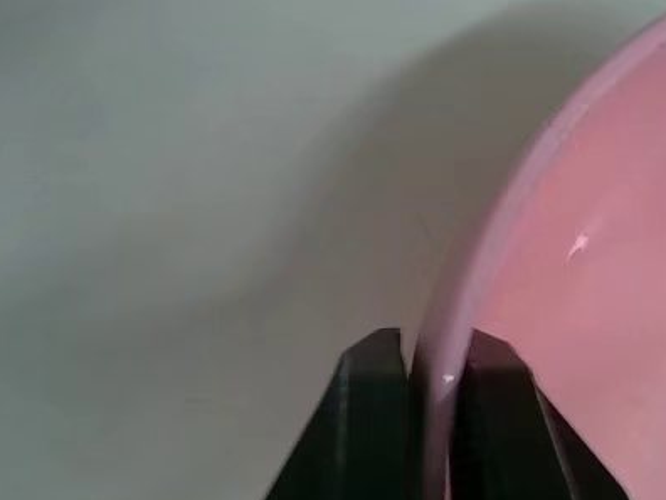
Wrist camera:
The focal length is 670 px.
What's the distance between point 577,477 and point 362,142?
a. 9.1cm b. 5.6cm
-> a
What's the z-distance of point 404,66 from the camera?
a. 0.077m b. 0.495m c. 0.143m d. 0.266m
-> c
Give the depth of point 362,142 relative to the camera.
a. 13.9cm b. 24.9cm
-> a
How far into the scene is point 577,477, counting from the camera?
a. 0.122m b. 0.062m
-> b
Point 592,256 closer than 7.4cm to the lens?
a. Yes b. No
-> b
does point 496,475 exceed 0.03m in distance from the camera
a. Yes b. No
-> a
